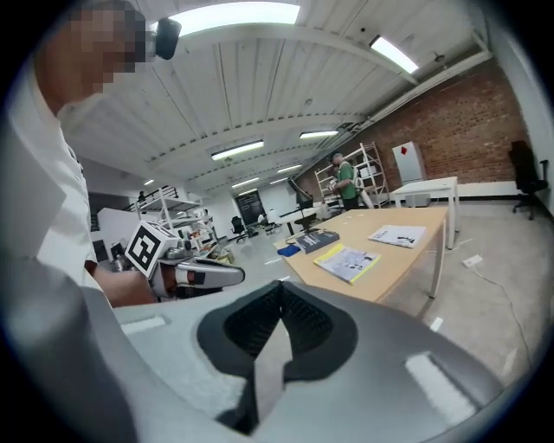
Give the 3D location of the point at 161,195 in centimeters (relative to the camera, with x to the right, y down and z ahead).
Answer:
(-182.3, -34.8, 162.3)

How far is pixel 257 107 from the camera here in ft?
6.351

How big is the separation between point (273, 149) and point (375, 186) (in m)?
3.306

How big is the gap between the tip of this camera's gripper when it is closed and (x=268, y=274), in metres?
2.202

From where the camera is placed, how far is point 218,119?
187.8 centimetres

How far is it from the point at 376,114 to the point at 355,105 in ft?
1.972

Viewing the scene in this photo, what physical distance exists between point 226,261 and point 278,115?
3.461 meters

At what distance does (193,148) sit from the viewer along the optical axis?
217.4 centimetres

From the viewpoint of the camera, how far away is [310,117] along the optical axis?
2.655 meters

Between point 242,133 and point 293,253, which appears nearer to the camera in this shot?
point 293,253

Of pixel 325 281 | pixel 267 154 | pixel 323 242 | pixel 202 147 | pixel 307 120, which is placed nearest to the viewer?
pixel 325 281

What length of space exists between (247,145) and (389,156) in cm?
378.2

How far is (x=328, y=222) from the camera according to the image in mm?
1259

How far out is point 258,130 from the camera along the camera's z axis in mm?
2443

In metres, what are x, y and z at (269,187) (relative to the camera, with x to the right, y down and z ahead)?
(-0.431, -1.327, 5.662)

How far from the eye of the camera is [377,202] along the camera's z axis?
337.5cm

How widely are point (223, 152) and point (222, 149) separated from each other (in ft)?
2.112

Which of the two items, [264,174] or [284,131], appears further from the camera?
[264,174]

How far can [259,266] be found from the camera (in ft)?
8.414

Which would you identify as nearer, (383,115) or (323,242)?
(323,242)

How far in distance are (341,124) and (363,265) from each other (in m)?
4.439

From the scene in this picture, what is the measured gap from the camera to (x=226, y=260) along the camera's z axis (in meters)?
2.943

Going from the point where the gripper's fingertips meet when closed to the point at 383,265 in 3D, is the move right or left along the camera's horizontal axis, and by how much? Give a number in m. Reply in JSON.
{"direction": "right", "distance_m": 0.400}

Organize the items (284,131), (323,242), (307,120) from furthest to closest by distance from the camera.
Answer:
(284,131)
(307,120)
(323,242)

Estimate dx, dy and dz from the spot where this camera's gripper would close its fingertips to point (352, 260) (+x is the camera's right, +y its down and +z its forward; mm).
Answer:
(318, 128, 399)

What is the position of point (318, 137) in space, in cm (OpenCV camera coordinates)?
(132.7, -277.4, 403.7)

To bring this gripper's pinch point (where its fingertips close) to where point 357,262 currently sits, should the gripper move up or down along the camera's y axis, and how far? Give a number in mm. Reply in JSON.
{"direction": "down", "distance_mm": 129}
